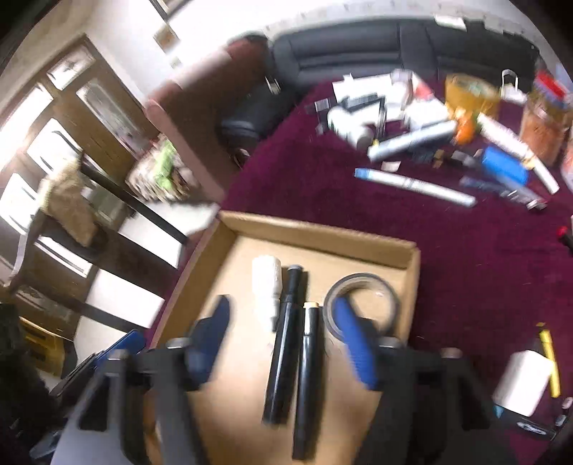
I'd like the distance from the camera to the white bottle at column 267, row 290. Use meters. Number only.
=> 0.189
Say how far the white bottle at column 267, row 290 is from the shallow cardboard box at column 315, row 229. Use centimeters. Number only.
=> 6.7
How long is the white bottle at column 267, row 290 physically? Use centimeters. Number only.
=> 7.1
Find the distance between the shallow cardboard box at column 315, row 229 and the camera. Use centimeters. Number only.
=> 18.6
